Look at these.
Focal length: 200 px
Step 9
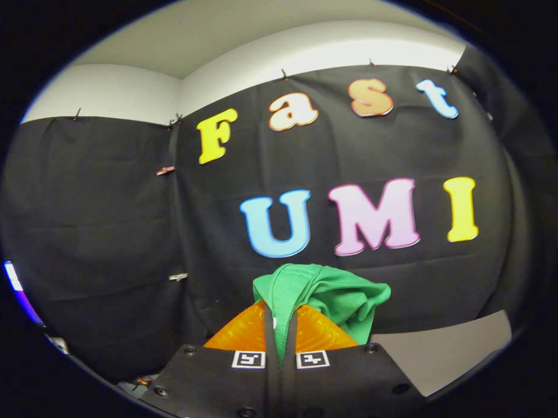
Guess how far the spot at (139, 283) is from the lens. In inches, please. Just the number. 30.0
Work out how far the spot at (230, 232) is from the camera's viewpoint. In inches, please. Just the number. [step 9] 36.9
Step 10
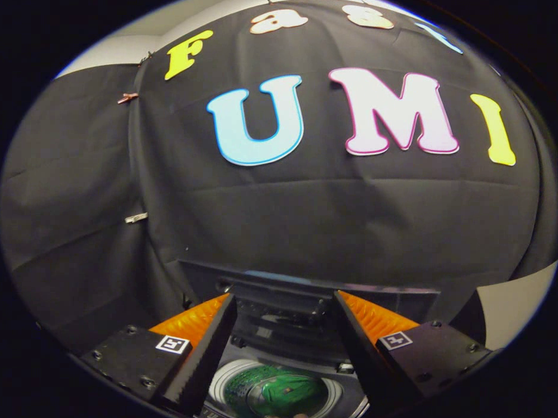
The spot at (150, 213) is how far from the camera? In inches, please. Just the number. 29.2
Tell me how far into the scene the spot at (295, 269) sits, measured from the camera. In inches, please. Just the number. 24.3
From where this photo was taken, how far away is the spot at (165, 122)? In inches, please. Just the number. 25.0
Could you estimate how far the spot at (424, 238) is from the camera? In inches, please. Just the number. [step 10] 17.6
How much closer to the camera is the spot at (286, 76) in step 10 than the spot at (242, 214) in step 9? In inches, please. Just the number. 17.9
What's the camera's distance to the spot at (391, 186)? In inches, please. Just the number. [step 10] 17.9
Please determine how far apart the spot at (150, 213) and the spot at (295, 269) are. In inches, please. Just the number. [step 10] 26.6
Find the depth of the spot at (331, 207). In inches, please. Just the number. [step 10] 20.8
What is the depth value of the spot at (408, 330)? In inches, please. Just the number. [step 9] 22.7
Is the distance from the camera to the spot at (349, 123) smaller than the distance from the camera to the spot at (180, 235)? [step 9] Yes.
